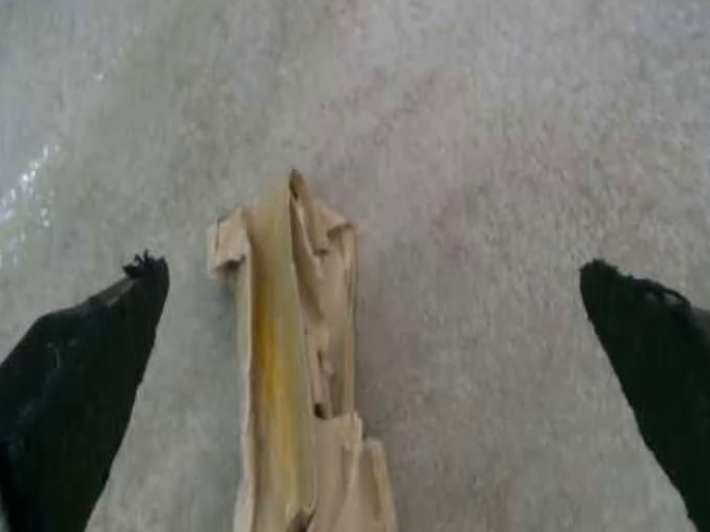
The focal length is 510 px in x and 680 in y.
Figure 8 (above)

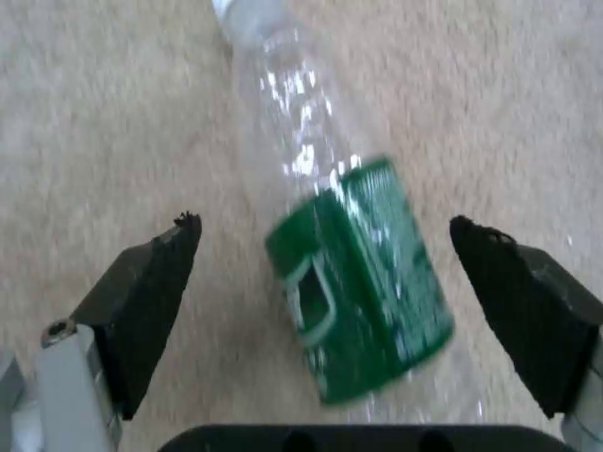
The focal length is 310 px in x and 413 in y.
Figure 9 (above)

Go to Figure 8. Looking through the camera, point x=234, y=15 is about 0.314 m away.
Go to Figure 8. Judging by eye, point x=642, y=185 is 0.268 m from the camera.
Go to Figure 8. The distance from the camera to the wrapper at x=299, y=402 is 0.214 m.
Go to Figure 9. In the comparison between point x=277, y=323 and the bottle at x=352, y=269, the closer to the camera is the bottle at x=352, y=269.
